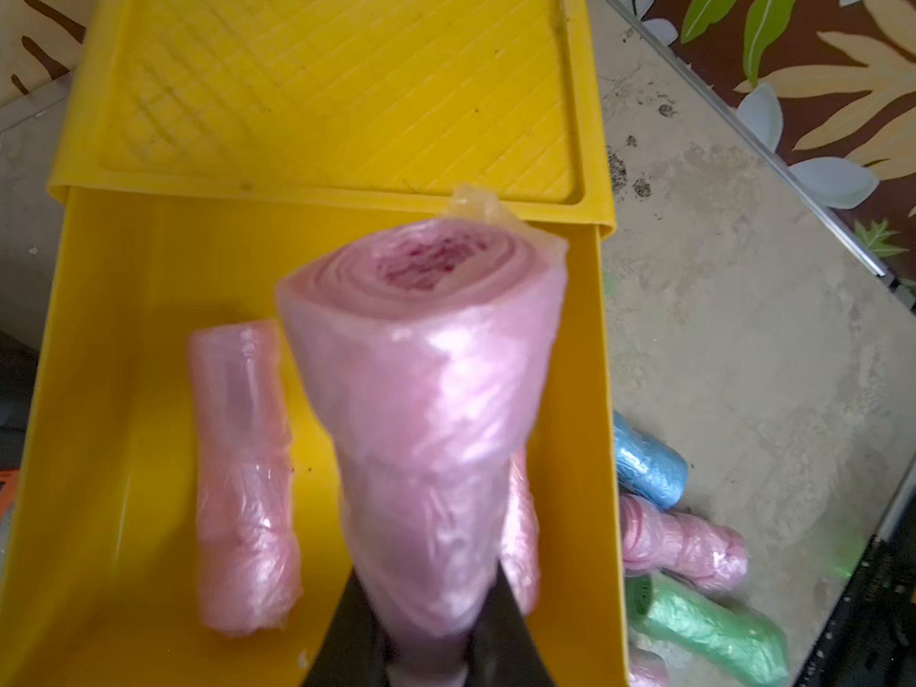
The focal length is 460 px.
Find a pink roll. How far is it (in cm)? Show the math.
Position in the image: (247, 588)
Endpoints: (198, 481), (291, 477)
Size in the image = √((291 − 198)² + (481 − 477)²) = 93 px
Actual size ≈ 3.3 cm
Distance = focal length × actual size / size in the image = 460 × 3.3 / 93 = 16.3 cm
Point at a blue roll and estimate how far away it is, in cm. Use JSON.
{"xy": [649, 464], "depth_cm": 33.8}
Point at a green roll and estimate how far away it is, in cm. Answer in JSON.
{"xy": [735, 639], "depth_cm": 31.6}
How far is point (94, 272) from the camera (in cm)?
15.8
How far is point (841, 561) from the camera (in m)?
0.376
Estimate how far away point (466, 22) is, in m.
0.181
